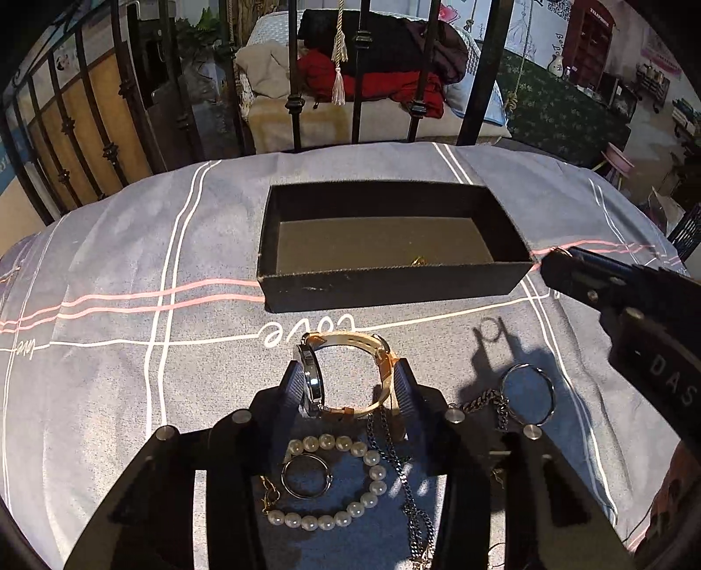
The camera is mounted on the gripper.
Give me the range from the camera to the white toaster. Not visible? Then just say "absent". absent
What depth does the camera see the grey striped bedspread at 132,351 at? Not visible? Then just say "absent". Estimated at 15.1 cm.
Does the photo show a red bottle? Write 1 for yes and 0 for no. 0
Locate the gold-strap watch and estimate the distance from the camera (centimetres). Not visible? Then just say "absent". 346,377, 16.5 cm
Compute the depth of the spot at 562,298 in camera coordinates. About 19.9 cm from the camera.
